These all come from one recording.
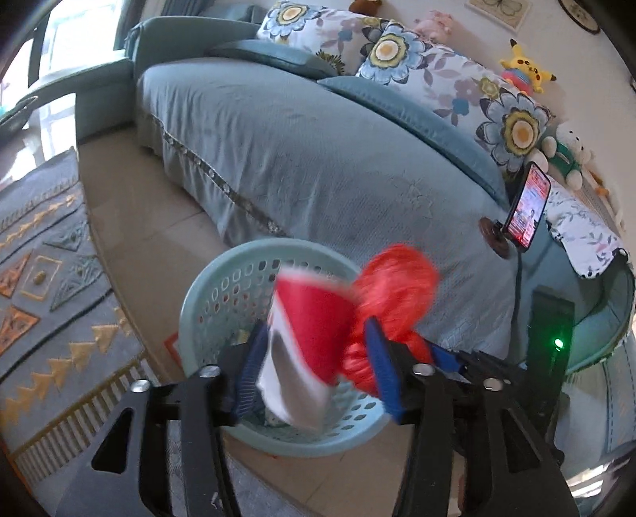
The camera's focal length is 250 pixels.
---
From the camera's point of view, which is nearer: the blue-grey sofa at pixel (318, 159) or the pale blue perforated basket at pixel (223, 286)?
pale blue perforated basket
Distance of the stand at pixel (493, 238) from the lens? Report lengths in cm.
37.7
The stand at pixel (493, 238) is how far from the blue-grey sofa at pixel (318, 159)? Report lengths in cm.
35.5
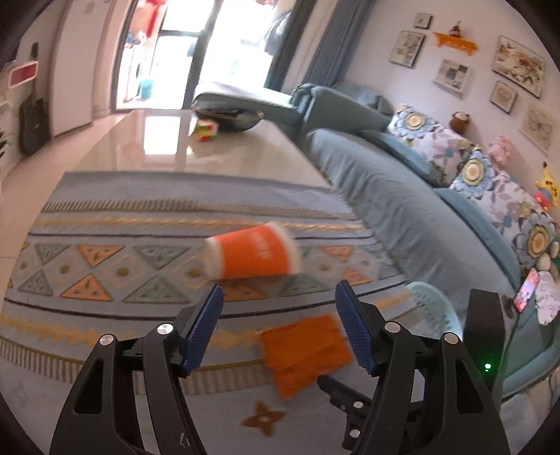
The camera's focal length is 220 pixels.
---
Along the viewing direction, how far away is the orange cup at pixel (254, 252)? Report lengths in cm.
25.1
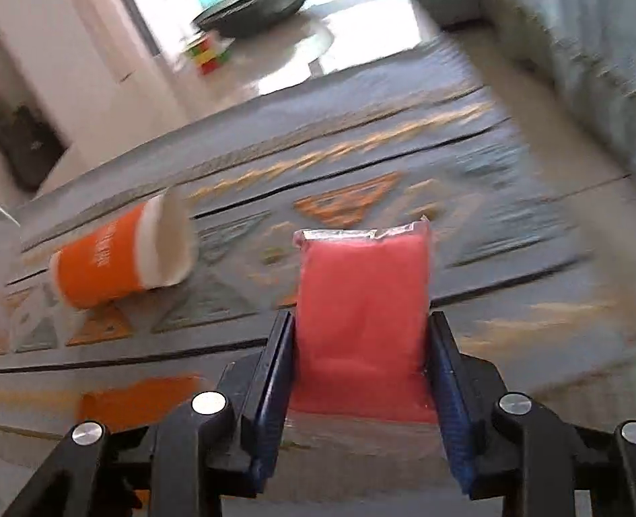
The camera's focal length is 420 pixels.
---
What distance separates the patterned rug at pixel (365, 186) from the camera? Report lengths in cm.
27.9
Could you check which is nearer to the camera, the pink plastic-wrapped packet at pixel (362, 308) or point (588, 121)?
pink plastic-wrapped packet at pixel (362, 308)
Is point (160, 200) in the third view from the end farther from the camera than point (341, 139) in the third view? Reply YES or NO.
YES
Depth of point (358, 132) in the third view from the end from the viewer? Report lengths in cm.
44.8
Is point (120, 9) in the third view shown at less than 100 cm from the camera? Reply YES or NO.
NO
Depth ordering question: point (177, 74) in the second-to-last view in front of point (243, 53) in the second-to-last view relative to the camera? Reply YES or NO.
NO
